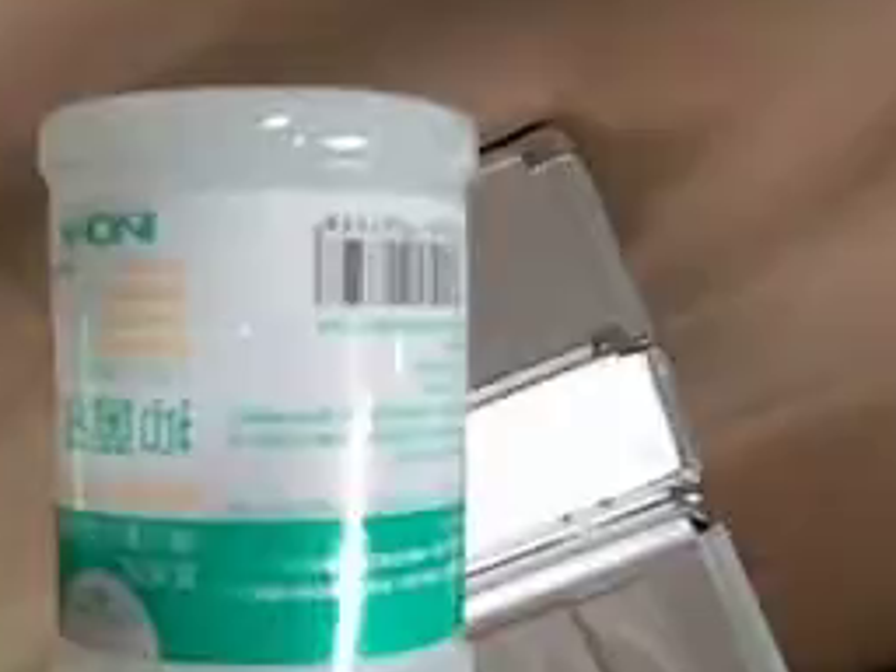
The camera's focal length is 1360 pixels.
the teal-green label max extent: 40 millimetres
the teal-green label measured width: 13 millimetres
